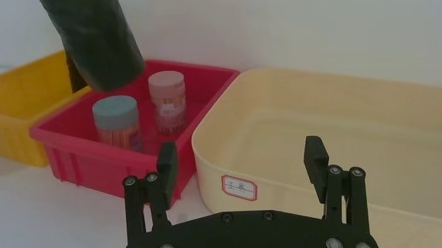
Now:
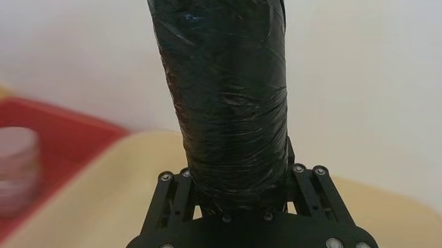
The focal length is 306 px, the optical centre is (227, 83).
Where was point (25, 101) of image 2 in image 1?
[158, 61]
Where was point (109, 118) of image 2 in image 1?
[222, 66]
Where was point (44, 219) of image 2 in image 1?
[215, 114]
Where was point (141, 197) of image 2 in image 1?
[256, 118]
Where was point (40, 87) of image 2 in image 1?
[167, 50]
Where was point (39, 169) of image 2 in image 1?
[186, 99]
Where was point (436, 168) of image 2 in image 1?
out of view
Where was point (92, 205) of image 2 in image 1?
[232, 117]
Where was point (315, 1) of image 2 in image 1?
out of view
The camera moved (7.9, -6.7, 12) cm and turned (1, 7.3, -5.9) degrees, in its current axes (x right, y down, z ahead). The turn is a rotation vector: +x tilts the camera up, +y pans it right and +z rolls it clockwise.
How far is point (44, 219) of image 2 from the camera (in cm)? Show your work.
In image 1: (215, 114)
Lens distortion: small
Corrected for the turn = (215, 114) rotated by (-1, -7.3, 5.9) degrees = (172, 116)
Shift in x = 172 - 44 = 128 px
Pixels from centre = 172 - 227 = -55 px
Depth = (focal length * move right - pixels from centre * move ahead) / shift = (306 * 7.9 - (-55) * 12) / 128 = (2417.4 - (-660)) / 128 = 3077.4 / 128 = 24.0 cm
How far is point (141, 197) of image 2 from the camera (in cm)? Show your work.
In image 1: (256, 118)
Lens distortion: small
Corrected for the turn = (256, 118) rotated by (-1, -7.3, 5.9) degrees = (213, 124)
Shift in y = 124 - 197 = -73 px
Pixels from centre = 124 - 83 = 41 px
Depth = (focal length * move down - pixels from centre * move ahead) / shift = (306 * (-6.7) - 41 * 12) / (-73) = (-2050.2 - 492) / (-73) = -2542.2 / (-73) = 34.8 cm
